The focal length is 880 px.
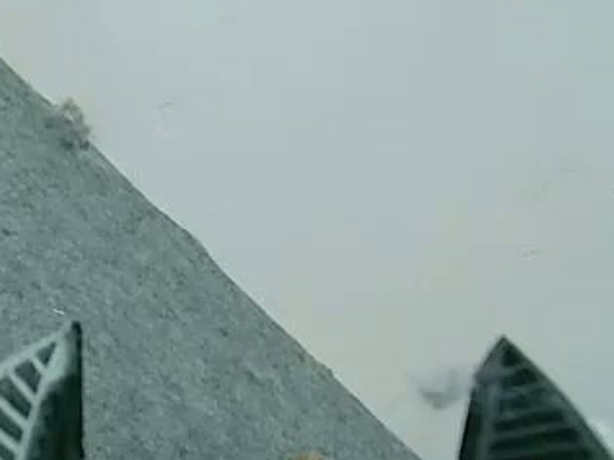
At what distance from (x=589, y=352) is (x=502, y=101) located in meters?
0.14

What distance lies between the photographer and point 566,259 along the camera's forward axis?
1.595 ft

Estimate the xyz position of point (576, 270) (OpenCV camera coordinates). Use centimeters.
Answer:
(13.9, 2.1, 48.7)

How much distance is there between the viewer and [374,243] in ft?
1.68

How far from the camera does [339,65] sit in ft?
1.58

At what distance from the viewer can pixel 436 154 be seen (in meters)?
0.48

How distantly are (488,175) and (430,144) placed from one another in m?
0.03

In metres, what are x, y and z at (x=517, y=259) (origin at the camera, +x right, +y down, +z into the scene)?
(0.112, 0.016, 0.494)

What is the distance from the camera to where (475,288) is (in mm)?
506

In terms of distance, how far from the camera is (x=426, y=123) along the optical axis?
1.579 ft

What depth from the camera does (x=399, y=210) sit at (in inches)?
19.73

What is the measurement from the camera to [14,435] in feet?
0.31

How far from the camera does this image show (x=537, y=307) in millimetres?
500

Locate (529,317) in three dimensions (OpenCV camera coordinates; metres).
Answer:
(0.120, 0.048, 0.504)
